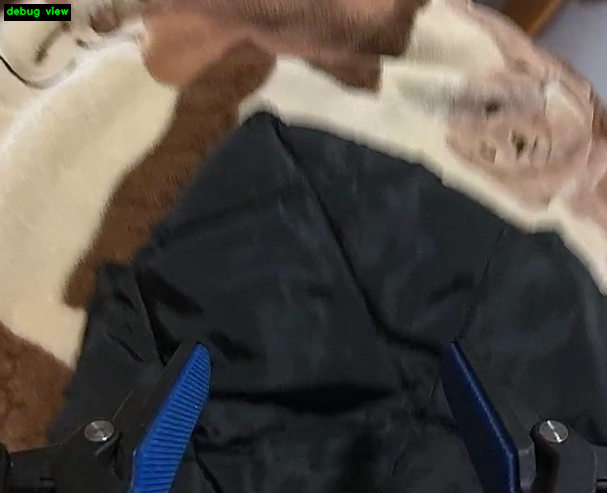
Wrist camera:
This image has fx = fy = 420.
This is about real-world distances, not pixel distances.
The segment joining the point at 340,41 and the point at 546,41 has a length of two hundred fifty centimetres.
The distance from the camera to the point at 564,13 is two hundred centimetres.
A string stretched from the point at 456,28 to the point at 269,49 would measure twenty-nine centimetres.
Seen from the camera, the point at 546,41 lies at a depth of two hundred fourteen centimetres.
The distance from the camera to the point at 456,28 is fifty-three centimetres.
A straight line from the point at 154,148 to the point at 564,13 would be two hundred eighty-three centimetres long.
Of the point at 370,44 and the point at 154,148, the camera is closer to the point at 154,148.
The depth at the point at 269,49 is forty-four centimetres.
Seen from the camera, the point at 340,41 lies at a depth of forty-seven centimetres.
